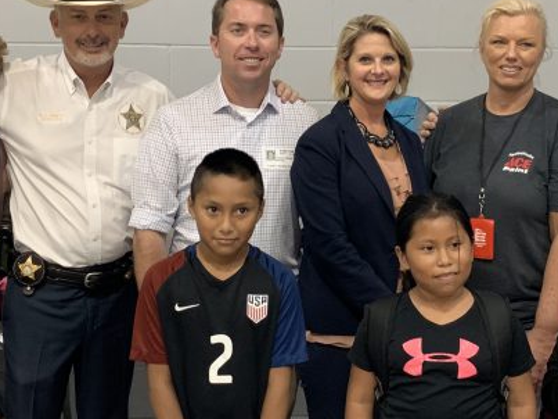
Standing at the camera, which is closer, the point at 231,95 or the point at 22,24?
the point at 231,95

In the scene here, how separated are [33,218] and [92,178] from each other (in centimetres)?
18

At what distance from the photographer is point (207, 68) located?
371 cm

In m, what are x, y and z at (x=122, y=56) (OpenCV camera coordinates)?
(-0.56, -0.55, 3.71)

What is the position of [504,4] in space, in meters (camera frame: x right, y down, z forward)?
(0.54, -0.48, 2.37)

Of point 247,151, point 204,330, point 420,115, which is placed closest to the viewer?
point 204,330

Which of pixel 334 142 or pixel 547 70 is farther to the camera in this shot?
pixel 547 70

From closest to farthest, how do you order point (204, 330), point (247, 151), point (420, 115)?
point (204, 330) < point (247, 151) < point (420, 115)

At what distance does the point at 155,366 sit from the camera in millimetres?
2116

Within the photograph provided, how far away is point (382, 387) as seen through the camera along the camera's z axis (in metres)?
2.08

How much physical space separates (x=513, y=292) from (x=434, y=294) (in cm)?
40

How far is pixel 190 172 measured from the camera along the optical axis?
2.47m

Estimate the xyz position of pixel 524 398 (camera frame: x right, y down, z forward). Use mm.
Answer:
(516, 397, 2052)

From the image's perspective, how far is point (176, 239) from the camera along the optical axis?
101 inches

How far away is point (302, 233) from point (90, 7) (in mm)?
766

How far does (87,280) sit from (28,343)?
22 centimetres

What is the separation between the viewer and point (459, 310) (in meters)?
2.04

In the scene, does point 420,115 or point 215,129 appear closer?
point 215,129

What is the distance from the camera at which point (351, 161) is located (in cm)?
236

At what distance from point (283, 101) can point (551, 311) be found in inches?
33.9

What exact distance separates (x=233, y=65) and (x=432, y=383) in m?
0.93

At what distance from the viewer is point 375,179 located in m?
2.35

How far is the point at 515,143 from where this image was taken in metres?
2.37
